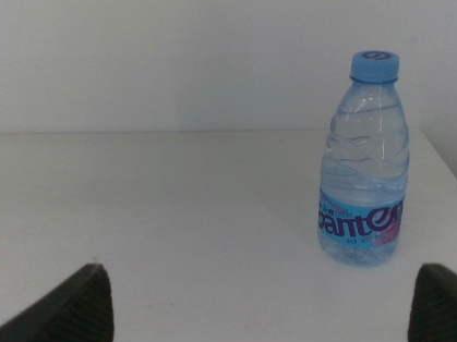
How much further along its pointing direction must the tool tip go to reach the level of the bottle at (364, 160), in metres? 0.244 m
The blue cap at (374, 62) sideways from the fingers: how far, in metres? right by 0.088 m
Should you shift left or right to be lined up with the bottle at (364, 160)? right
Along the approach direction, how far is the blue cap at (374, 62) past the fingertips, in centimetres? 24.2 cm
